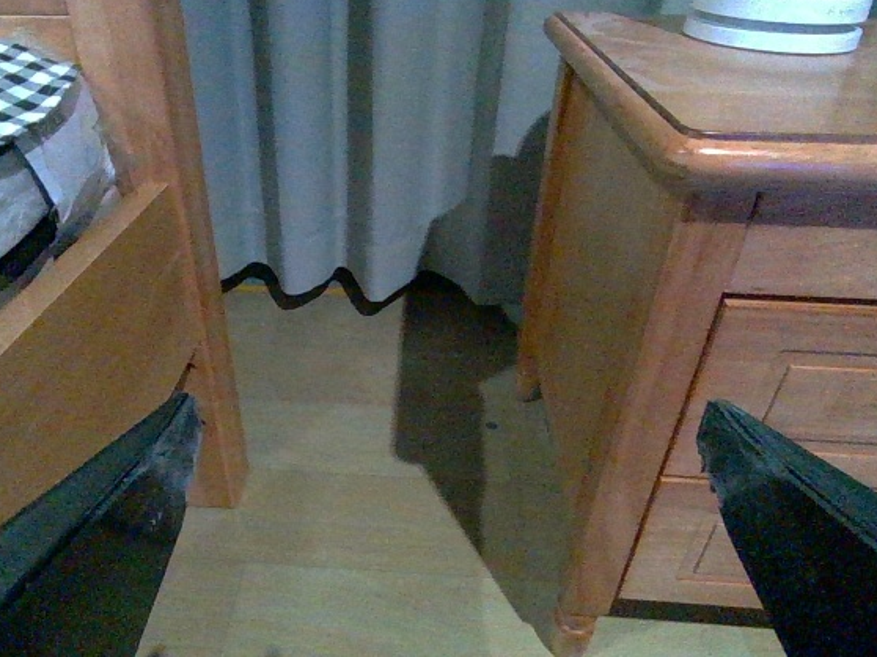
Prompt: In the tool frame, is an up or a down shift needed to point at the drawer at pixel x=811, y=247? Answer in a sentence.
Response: The gripper should go down.

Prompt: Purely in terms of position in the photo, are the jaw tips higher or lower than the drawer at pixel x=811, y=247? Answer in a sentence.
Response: The jaw tips are lower in the photo.

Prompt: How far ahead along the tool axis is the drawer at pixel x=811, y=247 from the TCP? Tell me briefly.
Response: 224 mm forward.

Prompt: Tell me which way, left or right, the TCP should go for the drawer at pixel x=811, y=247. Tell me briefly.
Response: The drawer at pixel x=811, y=247? right.

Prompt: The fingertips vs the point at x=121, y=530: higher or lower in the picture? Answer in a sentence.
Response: In the picture, the fingertips appear higher than the point at x=121, y=530.

